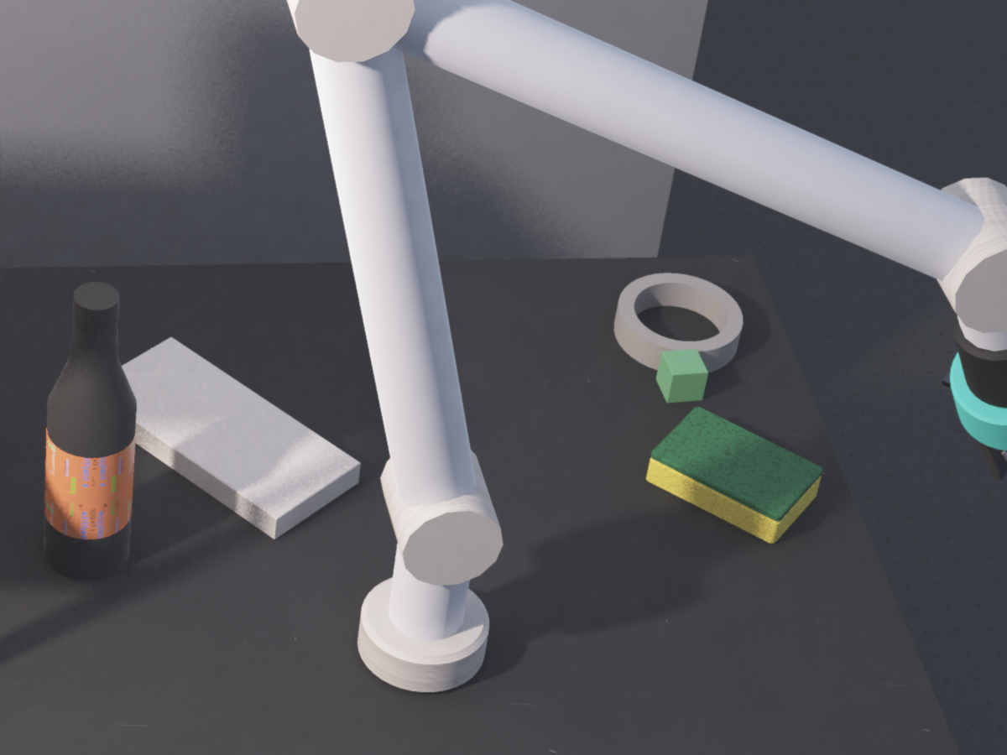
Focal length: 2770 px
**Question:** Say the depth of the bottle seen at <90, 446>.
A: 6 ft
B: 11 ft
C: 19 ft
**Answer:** A

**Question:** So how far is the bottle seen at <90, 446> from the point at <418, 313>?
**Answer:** 1 ft

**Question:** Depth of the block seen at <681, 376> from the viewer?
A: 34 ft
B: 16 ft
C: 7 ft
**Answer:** C

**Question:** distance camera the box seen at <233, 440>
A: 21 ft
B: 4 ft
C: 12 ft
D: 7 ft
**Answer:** D

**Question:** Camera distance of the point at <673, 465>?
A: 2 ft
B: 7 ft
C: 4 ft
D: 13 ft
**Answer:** B

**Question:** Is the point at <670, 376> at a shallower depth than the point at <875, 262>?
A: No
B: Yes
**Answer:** B

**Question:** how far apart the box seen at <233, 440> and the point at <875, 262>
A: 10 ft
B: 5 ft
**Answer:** B

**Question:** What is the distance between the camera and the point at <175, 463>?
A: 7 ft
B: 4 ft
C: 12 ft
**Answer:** A

